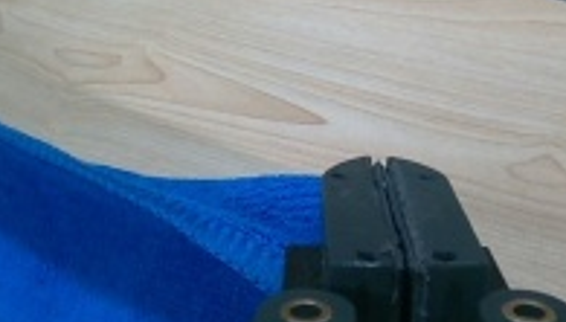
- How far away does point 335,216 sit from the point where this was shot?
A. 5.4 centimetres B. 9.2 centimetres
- B.
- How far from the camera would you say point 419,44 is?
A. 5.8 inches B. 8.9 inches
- B.
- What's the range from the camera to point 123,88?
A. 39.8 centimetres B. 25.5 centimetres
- B.
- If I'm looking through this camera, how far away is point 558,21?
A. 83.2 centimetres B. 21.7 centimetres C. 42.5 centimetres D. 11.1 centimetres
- B.
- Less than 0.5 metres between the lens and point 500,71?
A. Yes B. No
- A.
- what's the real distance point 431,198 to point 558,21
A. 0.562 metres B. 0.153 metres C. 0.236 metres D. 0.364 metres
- B.
